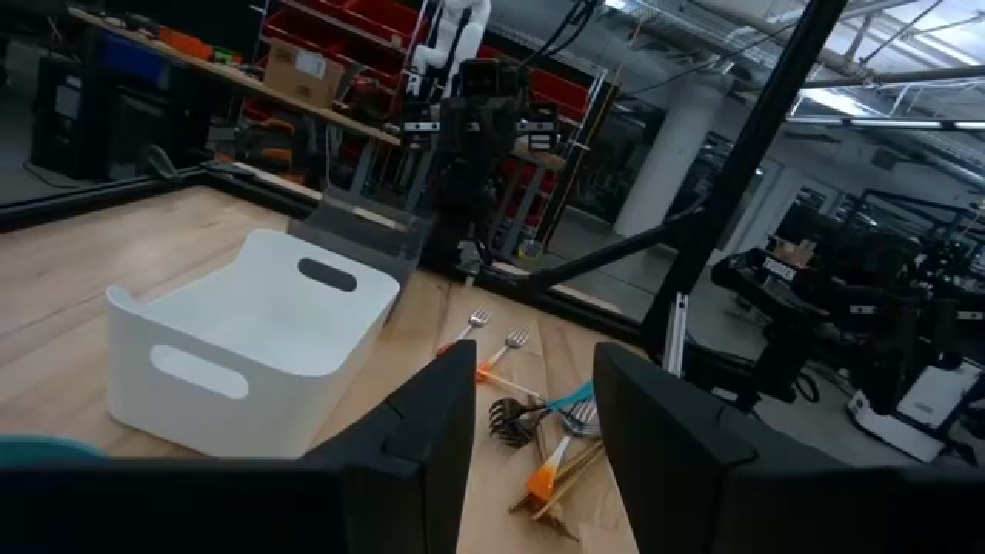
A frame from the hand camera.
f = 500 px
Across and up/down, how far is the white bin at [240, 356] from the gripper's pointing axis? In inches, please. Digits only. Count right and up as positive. [-5.9, -3.0]
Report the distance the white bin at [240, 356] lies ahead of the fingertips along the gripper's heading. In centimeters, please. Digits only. 14.5
